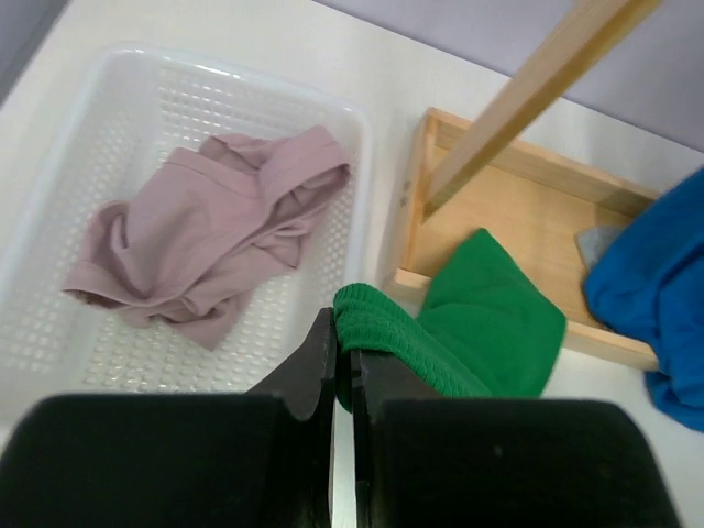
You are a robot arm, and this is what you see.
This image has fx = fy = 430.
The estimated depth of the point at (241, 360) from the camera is 42.2 cm.
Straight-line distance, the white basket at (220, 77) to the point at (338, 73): 21.3 cm.
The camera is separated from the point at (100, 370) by 38.9 cm.
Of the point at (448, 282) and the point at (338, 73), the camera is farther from the point at (338, 73).
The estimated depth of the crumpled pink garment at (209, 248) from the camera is 39.3 cm.
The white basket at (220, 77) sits 40.9 cm from the camera.
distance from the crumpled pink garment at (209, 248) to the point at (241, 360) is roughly 11.5 cm
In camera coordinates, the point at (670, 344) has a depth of 49.0 cm.
